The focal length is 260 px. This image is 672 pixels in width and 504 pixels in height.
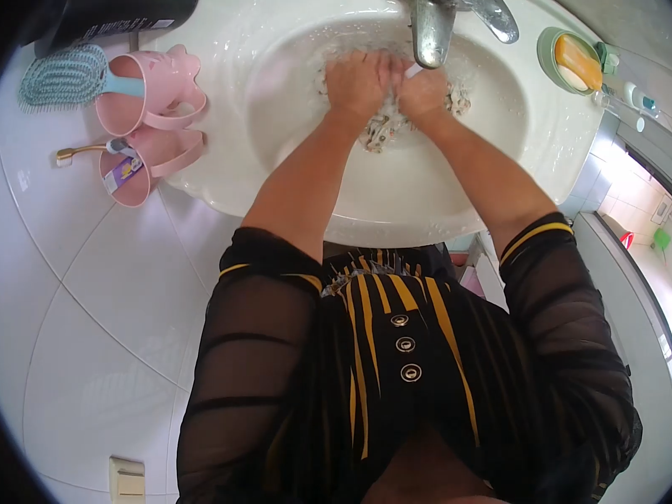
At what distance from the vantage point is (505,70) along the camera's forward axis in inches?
8.93

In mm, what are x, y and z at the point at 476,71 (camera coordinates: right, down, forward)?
(212, -282, 281)

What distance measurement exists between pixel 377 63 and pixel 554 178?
363 millimetres

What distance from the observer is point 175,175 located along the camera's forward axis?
1.101 ft

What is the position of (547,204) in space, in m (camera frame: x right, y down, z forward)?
(0.212, -0.048, 0.191)

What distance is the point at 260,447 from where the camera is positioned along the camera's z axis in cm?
11.8

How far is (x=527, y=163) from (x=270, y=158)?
0.405 m

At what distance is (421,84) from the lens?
28.5 cm

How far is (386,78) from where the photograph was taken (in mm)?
295

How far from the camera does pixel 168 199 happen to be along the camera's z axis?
399 millimetres

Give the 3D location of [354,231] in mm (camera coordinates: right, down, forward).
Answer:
(28, -32, 403)

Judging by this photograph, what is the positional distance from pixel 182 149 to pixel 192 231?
0.811ft

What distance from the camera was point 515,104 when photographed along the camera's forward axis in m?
0.265

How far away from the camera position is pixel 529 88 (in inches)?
9.04

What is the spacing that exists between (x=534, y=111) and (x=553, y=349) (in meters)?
0.334

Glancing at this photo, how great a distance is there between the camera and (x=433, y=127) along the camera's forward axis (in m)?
0.304
